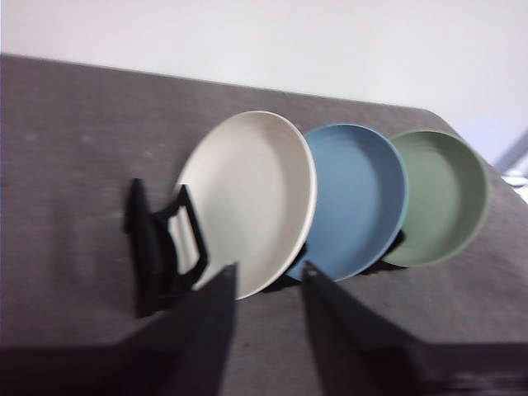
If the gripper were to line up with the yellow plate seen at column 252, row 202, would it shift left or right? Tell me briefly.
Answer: Left, I think.
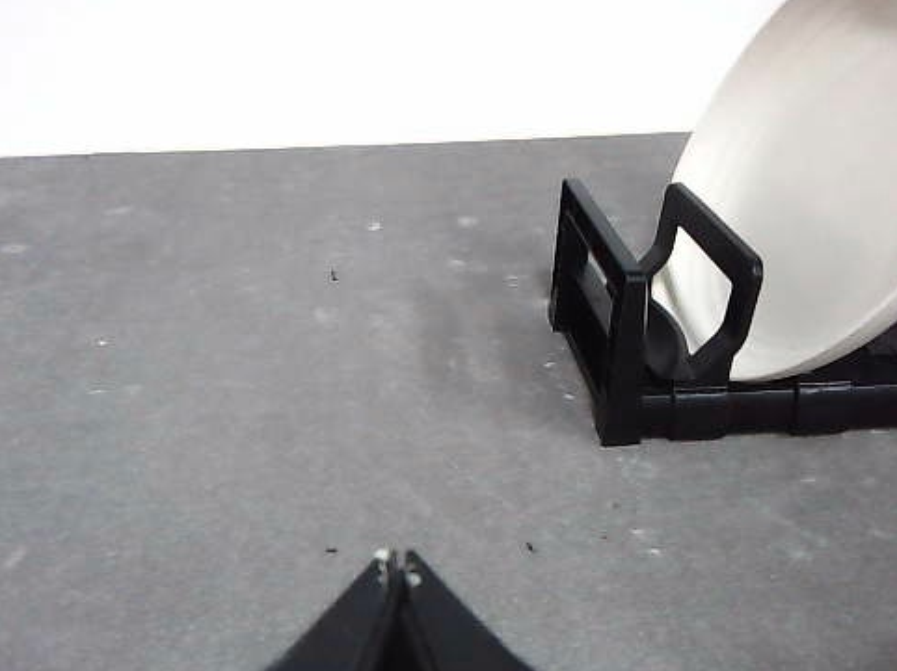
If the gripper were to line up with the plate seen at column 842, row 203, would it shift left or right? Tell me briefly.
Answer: Right, I think.
